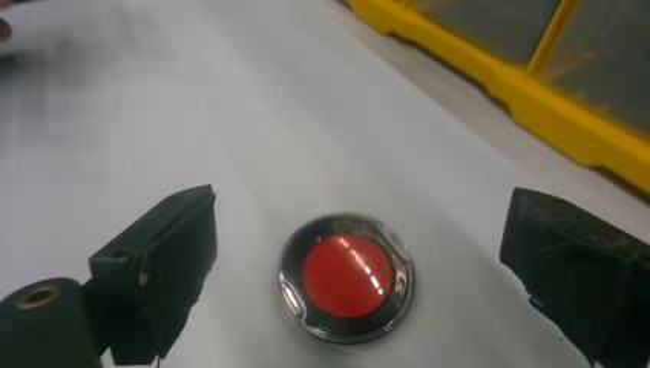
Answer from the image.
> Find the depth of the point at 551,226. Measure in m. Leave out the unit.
0.070
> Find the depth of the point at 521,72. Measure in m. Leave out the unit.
0.218
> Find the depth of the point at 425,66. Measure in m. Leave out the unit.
0.270
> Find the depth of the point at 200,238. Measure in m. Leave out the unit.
0.081
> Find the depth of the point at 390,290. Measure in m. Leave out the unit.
0.145
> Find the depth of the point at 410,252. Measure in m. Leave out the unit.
0.165
